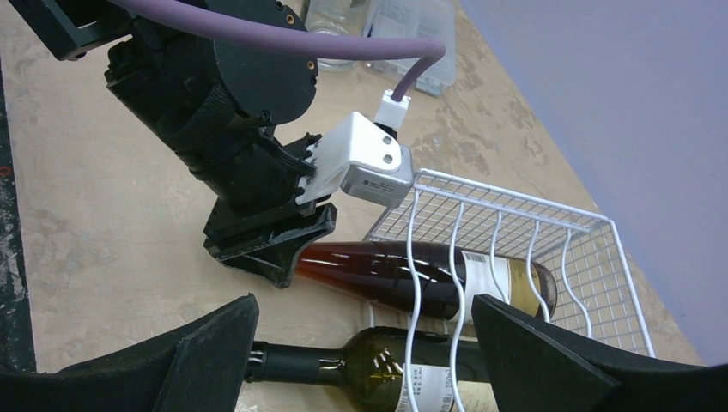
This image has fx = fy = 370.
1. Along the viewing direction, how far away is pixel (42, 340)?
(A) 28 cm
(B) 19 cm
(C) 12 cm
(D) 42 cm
A
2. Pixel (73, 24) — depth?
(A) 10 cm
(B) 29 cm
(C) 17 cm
C
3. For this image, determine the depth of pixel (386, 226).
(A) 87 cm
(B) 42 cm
B
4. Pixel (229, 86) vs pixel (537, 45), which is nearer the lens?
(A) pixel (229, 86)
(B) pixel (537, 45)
A
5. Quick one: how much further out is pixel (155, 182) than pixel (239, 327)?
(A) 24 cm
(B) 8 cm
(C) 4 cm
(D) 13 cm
A
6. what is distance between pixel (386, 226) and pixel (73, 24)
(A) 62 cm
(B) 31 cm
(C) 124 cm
B
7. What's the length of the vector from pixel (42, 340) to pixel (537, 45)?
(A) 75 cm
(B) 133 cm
A
